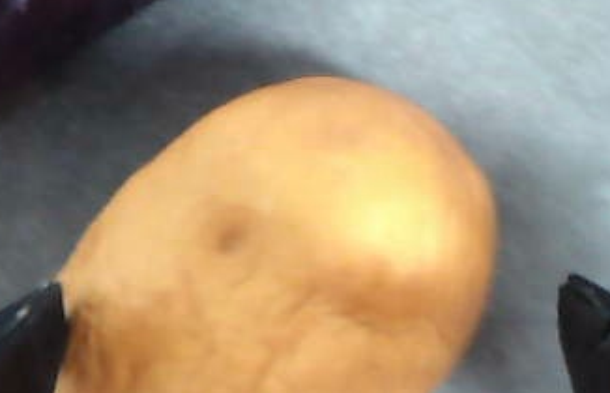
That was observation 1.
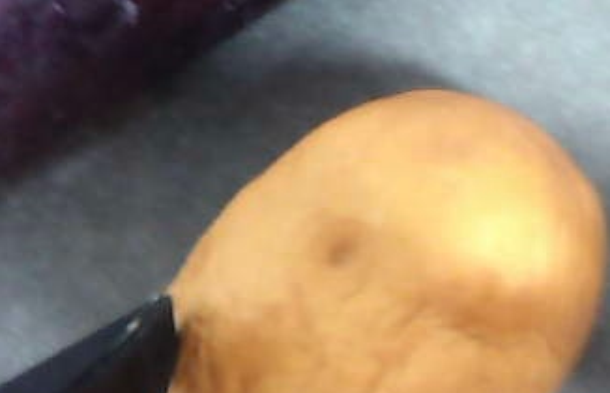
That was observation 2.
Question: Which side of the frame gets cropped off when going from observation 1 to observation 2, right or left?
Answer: right

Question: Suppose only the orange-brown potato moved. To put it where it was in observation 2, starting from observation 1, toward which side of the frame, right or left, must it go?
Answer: right

